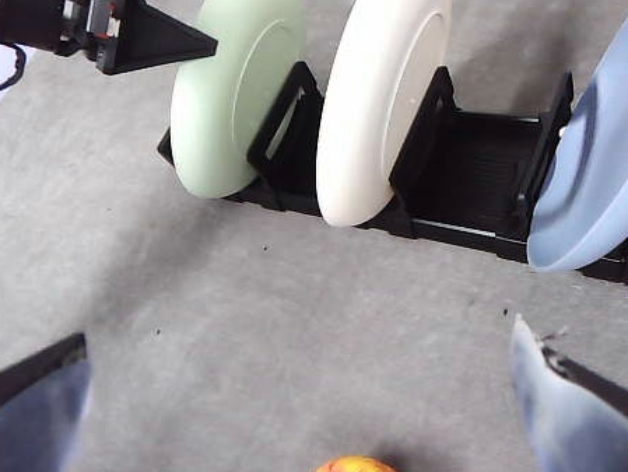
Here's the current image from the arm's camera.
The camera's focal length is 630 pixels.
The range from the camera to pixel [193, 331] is 55 cm.
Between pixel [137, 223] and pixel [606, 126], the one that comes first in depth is pixel [606, 126].
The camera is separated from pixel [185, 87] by 44 cm.
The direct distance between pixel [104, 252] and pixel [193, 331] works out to 16 cm.
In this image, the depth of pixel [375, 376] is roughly 46 cm.
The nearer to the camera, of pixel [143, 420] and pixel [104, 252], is pixel [143, 420].
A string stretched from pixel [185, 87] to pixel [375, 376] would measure 25 cm.
